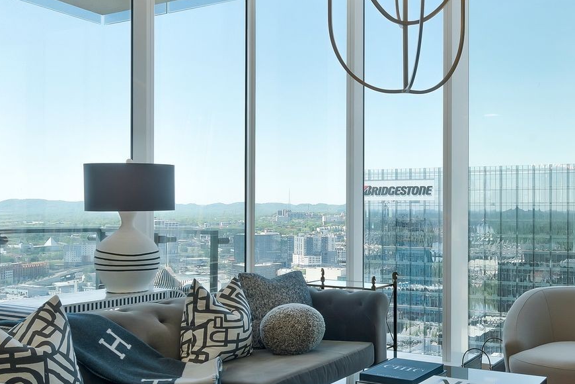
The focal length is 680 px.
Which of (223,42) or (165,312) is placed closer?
(165,312)

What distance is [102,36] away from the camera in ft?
15.1

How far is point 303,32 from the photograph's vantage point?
5727mm

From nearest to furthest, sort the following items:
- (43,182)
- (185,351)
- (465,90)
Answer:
1. (185,351)
2. (43,182)
3. (465,90)

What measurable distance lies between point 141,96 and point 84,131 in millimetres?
492

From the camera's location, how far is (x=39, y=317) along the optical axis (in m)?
2.78

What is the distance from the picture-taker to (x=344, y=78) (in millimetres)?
5613

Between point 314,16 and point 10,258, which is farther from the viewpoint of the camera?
point 314,16

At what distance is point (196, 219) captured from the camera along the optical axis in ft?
17.0

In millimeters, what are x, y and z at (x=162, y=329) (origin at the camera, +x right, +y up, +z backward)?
(-601, -691, -3572)

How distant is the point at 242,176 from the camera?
18.5ft

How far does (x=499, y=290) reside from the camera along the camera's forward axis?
15.8 ft

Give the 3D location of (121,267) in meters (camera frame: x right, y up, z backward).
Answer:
(-0.88, -0.41, -3.93)

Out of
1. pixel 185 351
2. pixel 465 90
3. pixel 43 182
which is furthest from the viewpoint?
pixel 465 90

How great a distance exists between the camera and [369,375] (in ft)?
9.40

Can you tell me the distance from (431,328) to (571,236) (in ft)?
4.21

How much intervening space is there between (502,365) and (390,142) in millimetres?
2160

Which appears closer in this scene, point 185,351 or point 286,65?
point 185,351

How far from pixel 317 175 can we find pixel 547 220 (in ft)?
6.32

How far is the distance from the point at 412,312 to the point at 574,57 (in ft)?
7.33

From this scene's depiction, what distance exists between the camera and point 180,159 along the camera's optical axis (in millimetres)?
5069

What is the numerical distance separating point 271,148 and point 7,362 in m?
3.43

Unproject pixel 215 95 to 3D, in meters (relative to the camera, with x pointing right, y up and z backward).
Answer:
(-0.51, 0.74, -5.39)
